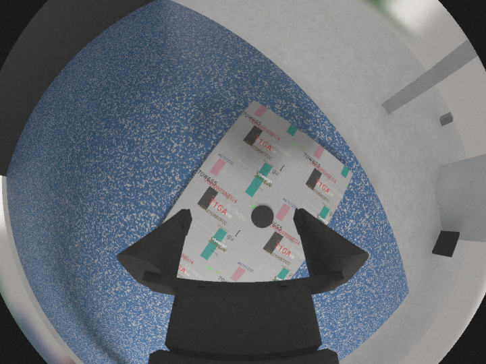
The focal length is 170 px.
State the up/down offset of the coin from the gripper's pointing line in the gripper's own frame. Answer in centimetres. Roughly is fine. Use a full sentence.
Seen from the wrist camera, the coin sits off the gripper axis vertically, at 5 cm down.
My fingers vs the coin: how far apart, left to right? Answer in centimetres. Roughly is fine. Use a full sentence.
I need to move sideways to line up with the coin, and the move is 2 cm right.
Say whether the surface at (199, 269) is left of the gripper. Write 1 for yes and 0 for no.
1
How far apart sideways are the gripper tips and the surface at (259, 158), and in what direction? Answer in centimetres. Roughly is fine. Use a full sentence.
The side offset from the fingertips to the surface at (259, 158) works out to 2 cm right.
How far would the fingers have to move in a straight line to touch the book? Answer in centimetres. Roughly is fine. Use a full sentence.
From the fingertips, the distance to the book comes to 7 cm.
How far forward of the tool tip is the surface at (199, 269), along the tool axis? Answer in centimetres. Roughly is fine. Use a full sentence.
Along the gripper's pointing direction, the surface at (199, 269) lies ahead of the fingertips by 1 cm.
